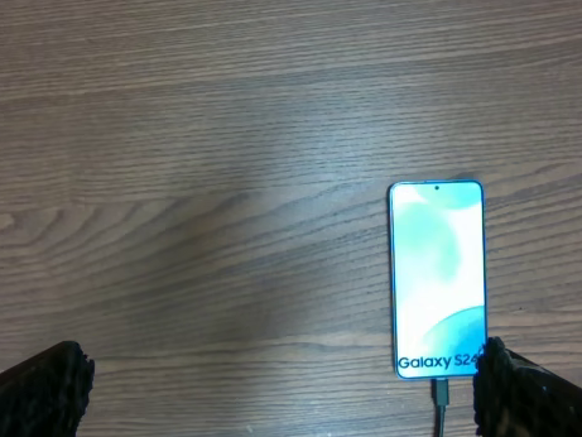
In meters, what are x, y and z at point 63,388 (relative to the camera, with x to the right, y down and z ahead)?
(-0.048, 0.036, 0.086)

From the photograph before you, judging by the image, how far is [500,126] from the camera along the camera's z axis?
1.102 ft

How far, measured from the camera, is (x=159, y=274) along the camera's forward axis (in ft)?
1.07

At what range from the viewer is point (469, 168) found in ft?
1.10

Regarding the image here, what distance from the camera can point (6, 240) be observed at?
1.054 feet

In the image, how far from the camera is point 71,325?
0.32 meters

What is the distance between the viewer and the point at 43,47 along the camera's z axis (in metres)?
0.32

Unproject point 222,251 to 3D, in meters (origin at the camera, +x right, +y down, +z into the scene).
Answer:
(-0.055, 0.027, 0.328)

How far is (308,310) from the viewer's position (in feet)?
1.09

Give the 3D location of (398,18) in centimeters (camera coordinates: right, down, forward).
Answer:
(8.7, -16.2, 33.1)

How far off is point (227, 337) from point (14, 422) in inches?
10.40

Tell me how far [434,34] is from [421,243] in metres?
0.17

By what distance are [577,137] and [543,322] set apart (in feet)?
0.51

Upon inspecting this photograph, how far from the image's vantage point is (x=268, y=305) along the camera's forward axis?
0.33 metres

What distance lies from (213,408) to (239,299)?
0.299 feet

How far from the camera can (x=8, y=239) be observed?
321 mm

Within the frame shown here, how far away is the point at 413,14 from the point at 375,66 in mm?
53

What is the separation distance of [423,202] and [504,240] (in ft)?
0.26
